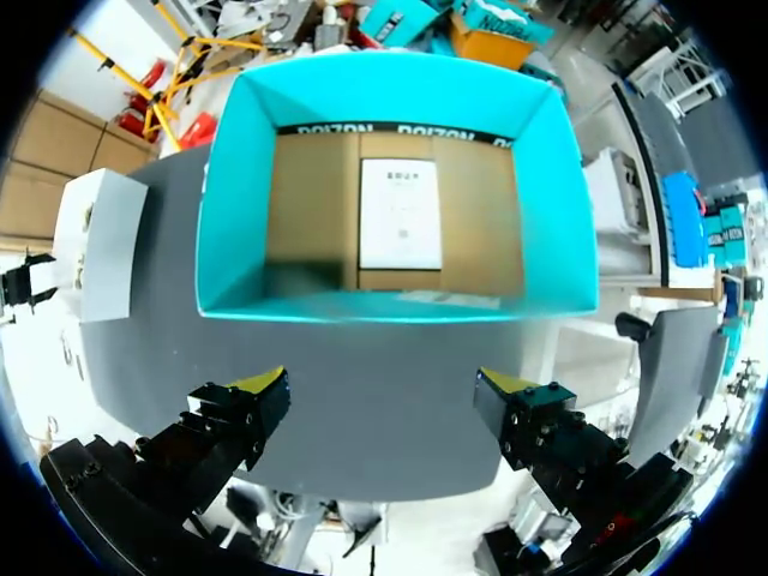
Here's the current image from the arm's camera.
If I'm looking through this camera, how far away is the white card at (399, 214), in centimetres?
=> 34.7 cm
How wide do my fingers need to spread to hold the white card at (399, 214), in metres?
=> 0.112 m
